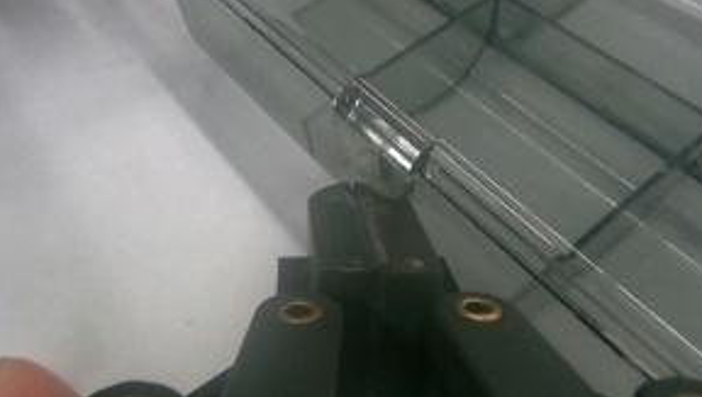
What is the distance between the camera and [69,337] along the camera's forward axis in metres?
0.122

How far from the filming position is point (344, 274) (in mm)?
79

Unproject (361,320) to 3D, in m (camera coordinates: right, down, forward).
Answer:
(0.002, 0.018, 0.079)

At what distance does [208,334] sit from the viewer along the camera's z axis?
0.120 meters

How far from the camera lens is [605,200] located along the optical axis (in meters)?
0.130

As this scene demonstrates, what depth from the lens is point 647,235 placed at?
0.124 m

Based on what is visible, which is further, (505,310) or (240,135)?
(240,135)

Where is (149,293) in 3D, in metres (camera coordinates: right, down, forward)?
(-0.050, 0.023, 0.127)

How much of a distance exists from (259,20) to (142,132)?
6.8cm

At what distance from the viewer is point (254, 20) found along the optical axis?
0.108 metres

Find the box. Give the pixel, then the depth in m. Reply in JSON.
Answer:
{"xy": [581, 125], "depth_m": 0.139}

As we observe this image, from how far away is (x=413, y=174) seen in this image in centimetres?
8.0

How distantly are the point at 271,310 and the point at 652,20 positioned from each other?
0.484ft

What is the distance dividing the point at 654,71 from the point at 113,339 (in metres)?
0.157

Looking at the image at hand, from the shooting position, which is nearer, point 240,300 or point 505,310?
point 505,310

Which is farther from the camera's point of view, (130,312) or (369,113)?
(130,312)

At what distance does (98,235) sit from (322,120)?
72 millimetres

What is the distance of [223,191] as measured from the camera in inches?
5.58
